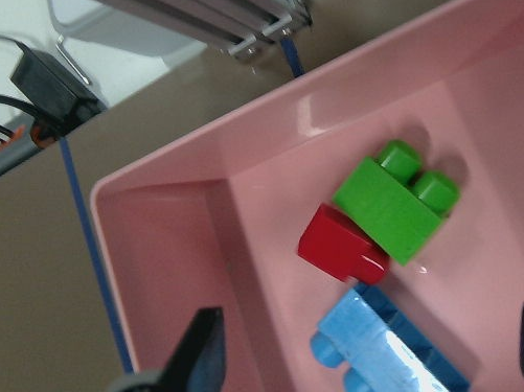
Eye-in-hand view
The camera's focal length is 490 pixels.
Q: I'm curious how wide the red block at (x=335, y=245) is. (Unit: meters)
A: 0.036m
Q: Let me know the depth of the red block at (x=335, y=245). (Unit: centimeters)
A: 31.5cm
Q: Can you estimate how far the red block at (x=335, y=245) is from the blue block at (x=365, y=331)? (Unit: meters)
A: 0.056m
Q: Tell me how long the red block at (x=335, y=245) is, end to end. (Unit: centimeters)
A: 5.8cm
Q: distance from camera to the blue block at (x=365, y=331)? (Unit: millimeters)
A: 303mm
